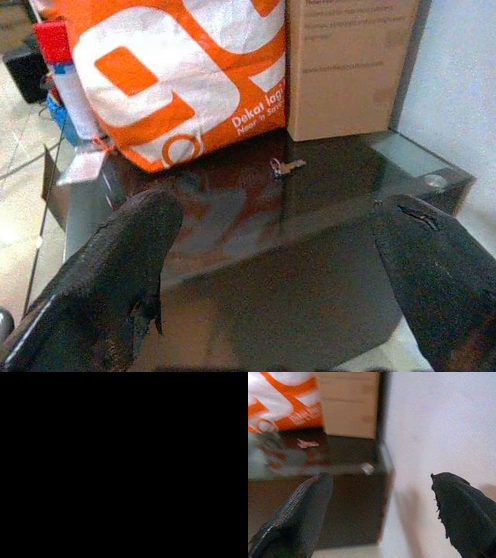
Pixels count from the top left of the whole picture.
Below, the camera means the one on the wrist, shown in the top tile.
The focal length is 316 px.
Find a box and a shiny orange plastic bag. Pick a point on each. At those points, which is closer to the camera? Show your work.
Box: pixel (350, 62), depth ≈ 47.3 cm
Shiny orange plastic bag: pixel (179, 70), depth ≈ 41.4 cm
Compare the depths: 41.4 < 47.3
Closer to the camera: shiny orange plastic bag
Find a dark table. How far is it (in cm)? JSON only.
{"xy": [350, 202], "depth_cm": 41.5}
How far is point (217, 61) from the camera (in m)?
0.427
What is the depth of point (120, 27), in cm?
37.4
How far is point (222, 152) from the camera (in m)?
0.522
